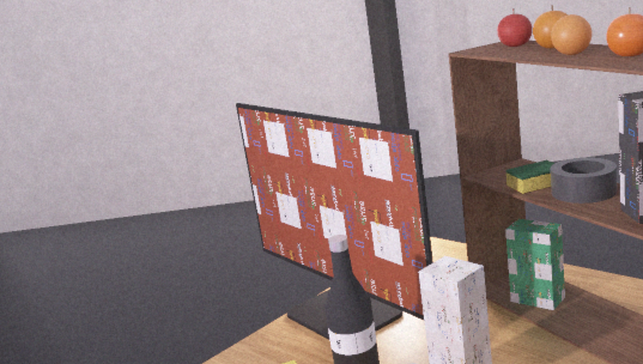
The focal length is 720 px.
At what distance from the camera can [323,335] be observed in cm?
145.7

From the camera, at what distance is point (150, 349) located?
2.84 meters

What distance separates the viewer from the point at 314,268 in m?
1.57

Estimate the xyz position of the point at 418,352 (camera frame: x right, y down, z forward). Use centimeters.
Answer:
(18.2, 32.1, 135.0)

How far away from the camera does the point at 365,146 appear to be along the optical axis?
4.244 ft

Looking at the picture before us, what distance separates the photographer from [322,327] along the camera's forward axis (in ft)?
4.86

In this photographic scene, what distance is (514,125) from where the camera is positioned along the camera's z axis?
150.3 cm

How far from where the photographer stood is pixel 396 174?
1.25 meters

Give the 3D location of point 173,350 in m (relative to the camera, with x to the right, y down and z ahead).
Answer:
(-0.562, 0.639, 2.802)

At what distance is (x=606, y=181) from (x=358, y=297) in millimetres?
479

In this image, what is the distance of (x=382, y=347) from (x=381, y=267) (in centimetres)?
15.8

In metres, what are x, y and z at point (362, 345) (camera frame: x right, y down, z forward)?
(0.066, 0.264, 1.166)

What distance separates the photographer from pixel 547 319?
1.38 metres

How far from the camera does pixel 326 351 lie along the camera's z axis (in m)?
1.41

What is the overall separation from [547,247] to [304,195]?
50.2 centimetres
